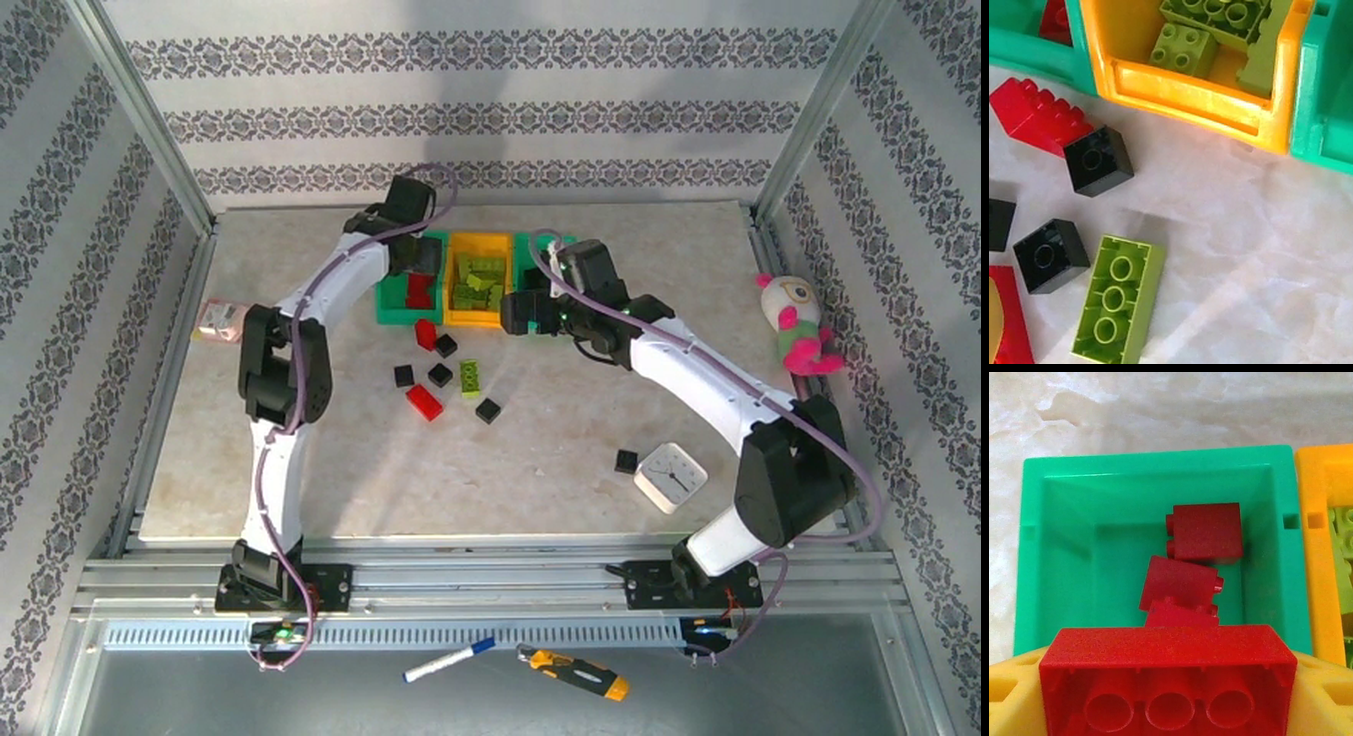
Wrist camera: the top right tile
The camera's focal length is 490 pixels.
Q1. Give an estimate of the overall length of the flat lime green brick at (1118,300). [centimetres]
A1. It's 6.4 centimeters long.

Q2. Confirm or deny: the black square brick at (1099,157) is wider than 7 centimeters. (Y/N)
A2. N

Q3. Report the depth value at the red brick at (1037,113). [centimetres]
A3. Somewhere near 26.3 centimeters.

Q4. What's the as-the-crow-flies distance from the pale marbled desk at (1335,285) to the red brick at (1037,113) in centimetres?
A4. About 18.3 centimeters, straight-line.

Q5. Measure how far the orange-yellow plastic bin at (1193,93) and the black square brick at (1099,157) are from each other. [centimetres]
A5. Around 7.6 centimeters, point to point.

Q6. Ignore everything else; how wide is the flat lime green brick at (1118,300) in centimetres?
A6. roughly 3.7 centimeters

